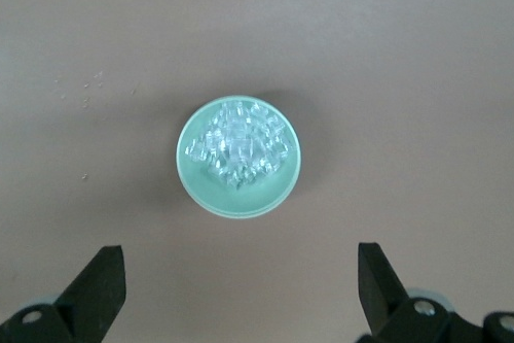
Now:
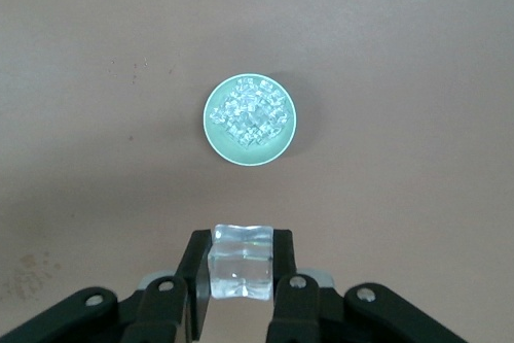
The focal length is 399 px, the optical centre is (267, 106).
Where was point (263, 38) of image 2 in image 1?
[255, 46]
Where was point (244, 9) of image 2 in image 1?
[228, 8]
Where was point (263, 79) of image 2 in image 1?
[255, 103]
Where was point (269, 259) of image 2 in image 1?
moved
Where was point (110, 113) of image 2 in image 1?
[57, 147]
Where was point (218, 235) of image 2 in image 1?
moved
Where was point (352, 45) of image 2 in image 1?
[370, 54]
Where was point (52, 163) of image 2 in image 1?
out of view
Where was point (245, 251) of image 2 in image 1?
out of view
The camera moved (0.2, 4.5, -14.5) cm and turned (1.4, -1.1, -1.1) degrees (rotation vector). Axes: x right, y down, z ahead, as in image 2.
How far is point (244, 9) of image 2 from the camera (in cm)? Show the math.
In image 1: (228, 8)
Lens distortion: small
Corrected for the turn = (228, 8) rotated by (-1.4, 1.1, 1.1) degrees = (238, 18)
Shift in y = 18 − 9 = 9 px, too small to triangulate
Estimated depth ≈ 60.9 cm
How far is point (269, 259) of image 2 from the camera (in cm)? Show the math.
In image 1: it moved, so can't triangulate
Estimated depth ≈ 14.3 cm
